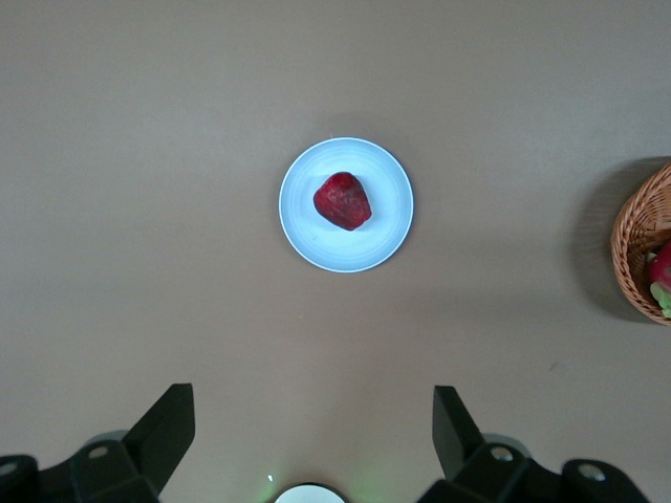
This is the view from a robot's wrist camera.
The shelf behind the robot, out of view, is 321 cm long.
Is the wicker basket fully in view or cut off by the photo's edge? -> The basket is cut off by the right edge of the photo.
Of the spot at (303, 127) and the spot at (192, 483), which is a longer way from the camera? -> The spot at (192, 483) is deeper.
distance from camera to the spot @ (344, 200)? -> It's roughly 55.4 cm from the lens.
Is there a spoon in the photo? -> No, there isn't.
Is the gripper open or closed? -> It is open.
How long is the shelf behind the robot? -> The shelf is 321 cm long.
